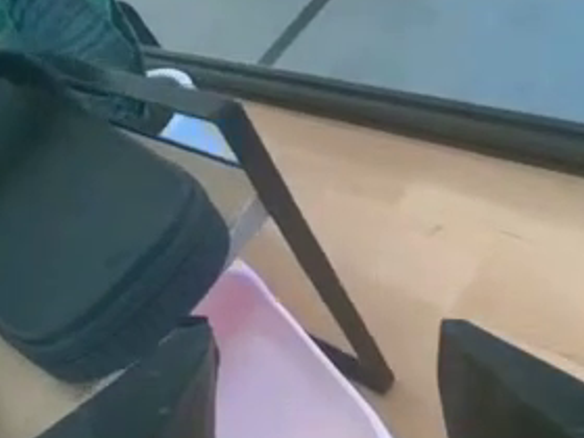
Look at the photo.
the point at (186, 11) distance from lens ... 273.2 cm
depth to the point at (303, 5) ... 238.6 cm
the point at (514, 88) vs the point at (388, 274) nearer camera ... the point at (388, 274)
the point at (351, 142) z distance from camera ... 45.3 cm
the point at (514, 228) distance from viewpoint ... 35.8 cm
